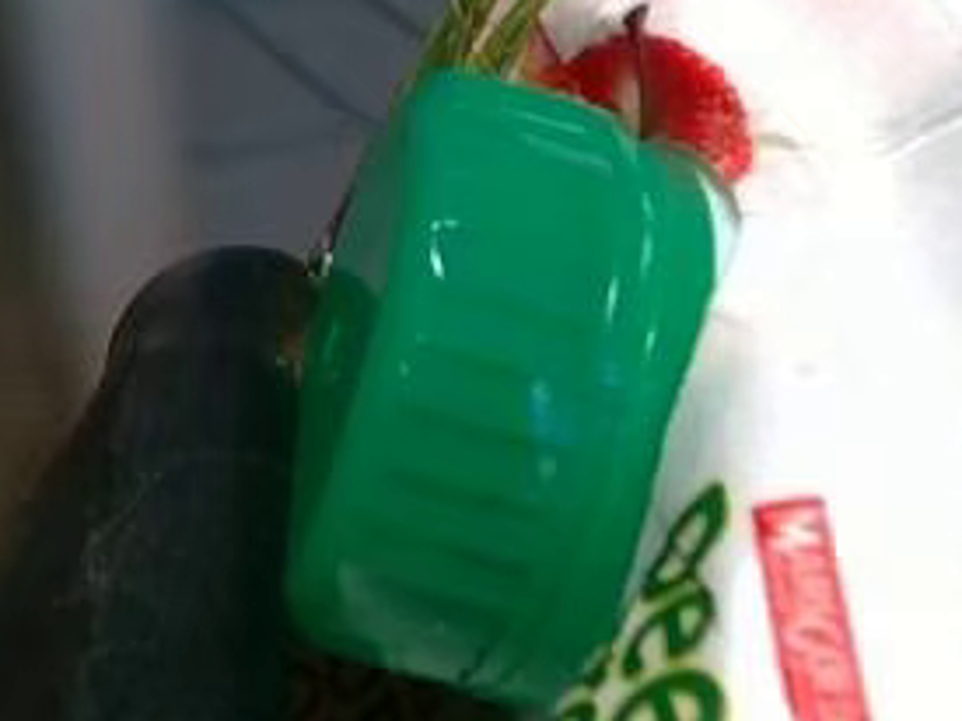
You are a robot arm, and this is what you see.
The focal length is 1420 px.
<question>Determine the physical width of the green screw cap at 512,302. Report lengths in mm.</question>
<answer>17</answer>
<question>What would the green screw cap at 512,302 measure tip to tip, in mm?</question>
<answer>27</answer>
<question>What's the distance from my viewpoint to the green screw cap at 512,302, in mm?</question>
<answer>61</answer>
